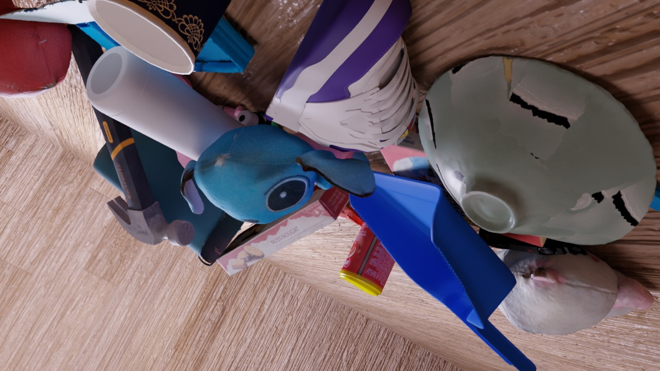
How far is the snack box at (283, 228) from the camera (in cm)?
86.7
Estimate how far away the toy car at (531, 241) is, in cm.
58.9
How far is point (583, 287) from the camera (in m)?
0.579
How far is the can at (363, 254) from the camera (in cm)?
84.7
